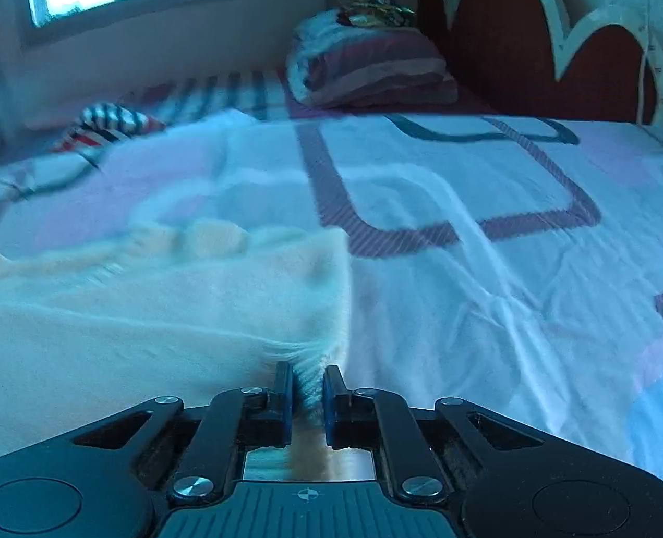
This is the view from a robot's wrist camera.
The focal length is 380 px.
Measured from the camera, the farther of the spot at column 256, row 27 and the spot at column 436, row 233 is the spot at column 256, row 27.
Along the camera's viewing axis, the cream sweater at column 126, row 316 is 182 mm out.
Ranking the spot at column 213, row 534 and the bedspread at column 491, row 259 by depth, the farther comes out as the bedspread at column 491, row 259.
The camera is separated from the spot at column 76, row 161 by 353 mm.
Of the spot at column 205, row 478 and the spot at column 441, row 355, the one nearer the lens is the spot at column 205, row 478.
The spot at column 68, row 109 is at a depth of 1363 mm.
